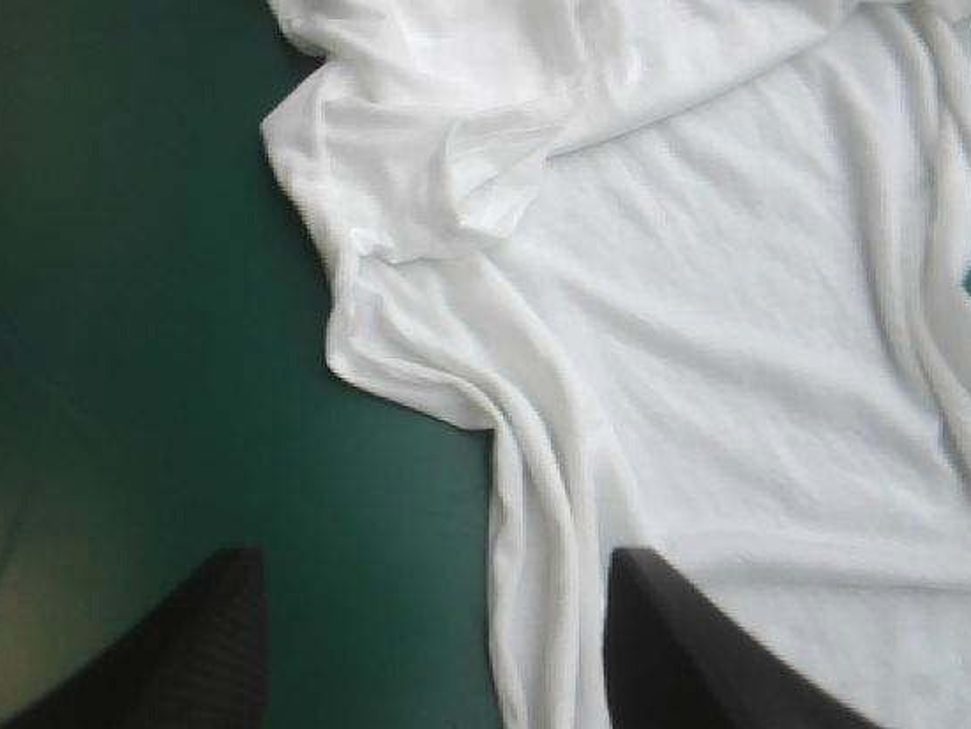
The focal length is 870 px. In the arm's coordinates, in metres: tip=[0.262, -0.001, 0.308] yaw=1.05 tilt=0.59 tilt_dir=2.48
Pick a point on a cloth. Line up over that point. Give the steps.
Cloth: pixel (655, 239)
Going straight down, the gripper lands at: (387, 586)
Error right in the picture ≈ 0.124 m
Error up in the picture ≈ 0.150 m
Picture right, in the arm's axes = (cos(yaw), sin(yaw)) = (cos(1.05), sin(1.05)) = (0.498, 0.867)
Picture up, in the arm's axes = (-sin(yaw), cos(yaw)) = (-0.867, 0.498)
Move = error right × picture right + error up × picture up = 0.124 × (0.498, 0.867) + 0.150 × (-0.867, 0.498) = (-0.068, 0.182) m
Target = tip + move = (0.262, -0.001) + (-0.068, 0.182) = (0.194, 0.181) m
Length of the move = √((-0.068)² + 0.182²) = 0.194 m
Lined up before moving (within 0.02 m)? 0.194 ≥ 0.02, so no
